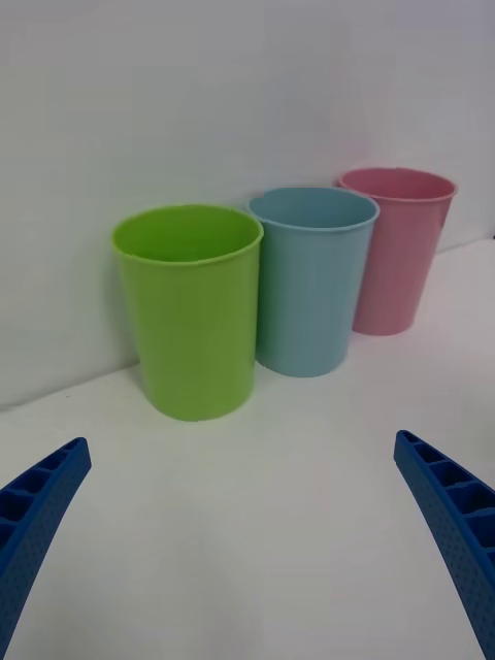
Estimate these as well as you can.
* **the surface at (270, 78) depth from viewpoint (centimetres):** 49.3
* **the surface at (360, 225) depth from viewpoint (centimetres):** 45.1
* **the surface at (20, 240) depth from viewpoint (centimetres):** 44.1
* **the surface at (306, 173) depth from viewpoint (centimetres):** 59.5
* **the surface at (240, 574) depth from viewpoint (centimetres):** 36.3
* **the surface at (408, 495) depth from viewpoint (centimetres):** 42.3
